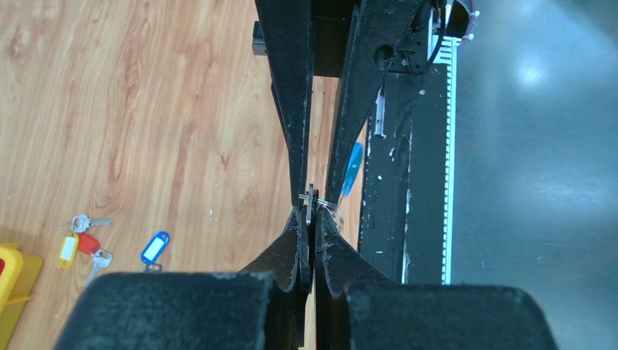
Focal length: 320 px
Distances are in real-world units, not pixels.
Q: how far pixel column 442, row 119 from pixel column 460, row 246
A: Approximately 7.4 inches
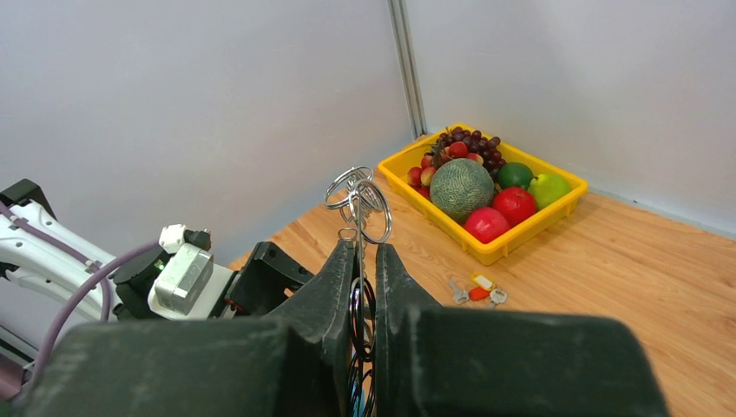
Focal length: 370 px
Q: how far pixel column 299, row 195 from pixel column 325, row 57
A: Approximately 13.1 inches
